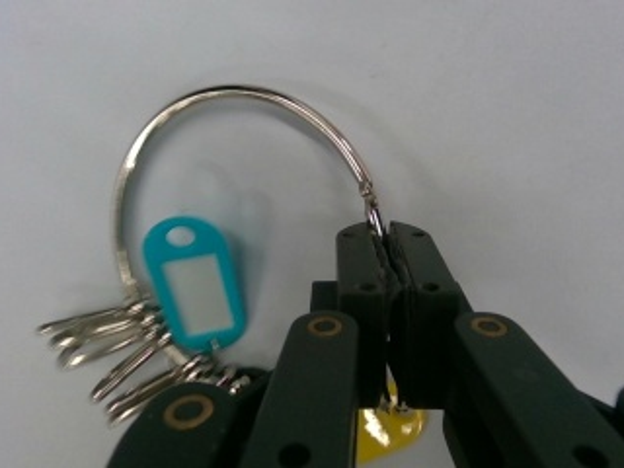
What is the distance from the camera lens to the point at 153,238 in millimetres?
127

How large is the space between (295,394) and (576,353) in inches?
3.84

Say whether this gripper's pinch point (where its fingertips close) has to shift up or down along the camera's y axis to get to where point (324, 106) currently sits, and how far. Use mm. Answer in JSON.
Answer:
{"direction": "up", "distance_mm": 42}

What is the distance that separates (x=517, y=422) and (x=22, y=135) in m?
0.16

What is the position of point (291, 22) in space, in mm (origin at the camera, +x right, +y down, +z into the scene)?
(-5, -57, 115)

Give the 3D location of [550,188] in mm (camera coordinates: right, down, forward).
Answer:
(64, -12, 109)

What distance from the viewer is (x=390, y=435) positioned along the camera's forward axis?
0.339 ft

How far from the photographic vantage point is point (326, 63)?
0.12 m

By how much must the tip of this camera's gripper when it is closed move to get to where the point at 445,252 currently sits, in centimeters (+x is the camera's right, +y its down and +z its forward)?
(2.0, -0.1, 0.6)

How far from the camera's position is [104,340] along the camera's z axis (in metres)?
0.15

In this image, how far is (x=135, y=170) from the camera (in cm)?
13.3

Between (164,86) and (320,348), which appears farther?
(164,86)

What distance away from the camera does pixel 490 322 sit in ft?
0.23

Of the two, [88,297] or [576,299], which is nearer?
[576,299]

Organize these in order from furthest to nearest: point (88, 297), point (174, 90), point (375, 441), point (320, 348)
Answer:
point (88, 297)
point (174, 90)
point (375, 441)
point (320, 348)

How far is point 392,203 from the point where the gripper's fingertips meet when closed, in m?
0.02

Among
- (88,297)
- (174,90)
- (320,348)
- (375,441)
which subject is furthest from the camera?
(88,297)

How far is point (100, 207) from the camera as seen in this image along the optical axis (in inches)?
5.49

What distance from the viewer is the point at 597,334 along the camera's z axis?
0.370 feet

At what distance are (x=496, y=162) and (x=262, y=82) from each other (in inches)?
2.69

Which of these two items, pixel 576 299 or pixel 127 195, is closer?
pixel 576 299

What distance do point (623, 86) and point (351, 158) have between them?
0.07m

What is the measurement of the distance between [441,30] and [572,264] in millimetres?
72

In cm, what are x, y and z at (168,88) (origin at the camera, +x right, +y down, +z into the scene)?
(-4.1, -4.2, 12.7)

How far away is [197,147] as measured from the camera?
128 millimetres

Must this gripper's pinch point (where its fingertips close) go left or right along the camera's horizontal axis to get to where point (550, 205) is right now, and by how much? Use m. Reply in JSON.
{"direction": "right", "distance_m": 0.047}

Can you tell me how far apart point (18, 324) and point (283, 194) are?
10.8 centimetres
